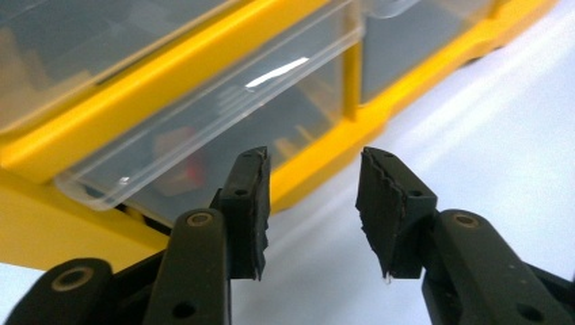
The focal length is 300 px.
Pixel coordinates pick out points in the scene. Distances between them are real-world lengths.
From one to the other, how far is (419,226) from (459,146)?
0.416 feet

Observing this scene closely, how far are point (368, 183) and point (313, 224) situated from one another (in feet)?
0.263

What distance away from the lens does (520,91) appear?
0.190 meters

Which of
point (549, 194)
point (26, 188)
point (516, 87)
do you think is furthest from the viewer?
point (516, 87)

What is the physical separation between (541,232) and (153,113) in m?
0.189

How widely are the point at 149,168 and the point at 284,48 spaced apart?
58 millimetres

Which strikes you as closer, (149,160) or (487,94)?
(149,160)

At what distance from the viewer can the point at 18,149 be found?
7.3 centimetres

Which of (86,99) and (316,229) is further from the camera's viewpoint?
(316,229)

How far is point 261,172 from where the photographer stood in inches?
3.57

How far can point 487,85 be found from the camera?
0.642 feet

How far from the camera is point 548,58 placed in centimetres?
19.8

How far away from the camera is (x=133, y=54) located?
0.249 ft

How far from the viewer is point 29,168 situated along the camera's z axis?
7.5cm

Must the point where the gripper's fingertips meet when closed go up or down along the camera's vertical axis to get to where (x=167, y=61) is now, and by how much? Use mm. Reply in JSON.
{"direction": "up", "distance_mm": 35}

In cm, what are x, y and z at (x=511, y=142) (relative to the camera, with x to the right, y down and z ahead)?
(13.4, -1.2, 17.5)

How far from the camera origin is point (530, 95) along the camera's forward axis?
18.8cm

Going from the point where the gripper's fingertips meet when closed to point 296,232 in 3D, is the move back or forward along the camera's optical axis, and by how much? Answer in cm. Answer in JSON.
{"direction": "forward", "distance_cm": 5.8}

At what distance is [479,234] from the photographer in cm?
6.5

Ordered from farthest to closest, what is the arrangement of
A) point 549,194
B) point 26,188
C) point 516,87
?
point 516,87 > point 549,194 > point 26,188

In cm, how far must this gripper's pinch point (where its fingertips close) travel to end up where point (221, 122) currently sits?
4.1

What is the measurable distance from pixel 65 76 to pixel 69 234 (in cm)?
5.0

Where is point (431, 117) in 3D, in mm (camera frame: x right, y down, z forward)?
(94, -30, 191)

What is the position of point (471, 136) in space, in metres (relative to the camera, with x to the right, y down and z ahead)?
(0.114, -0.017, 0.181)

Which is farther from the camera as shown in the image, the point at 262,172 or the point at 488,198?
the point at 488,198

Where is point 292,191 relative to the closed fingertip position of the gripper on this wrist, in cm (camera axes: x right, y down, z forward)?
(-0.7, 0.8, 4.9)

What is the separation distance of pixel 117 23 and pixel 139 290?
2.51 inches
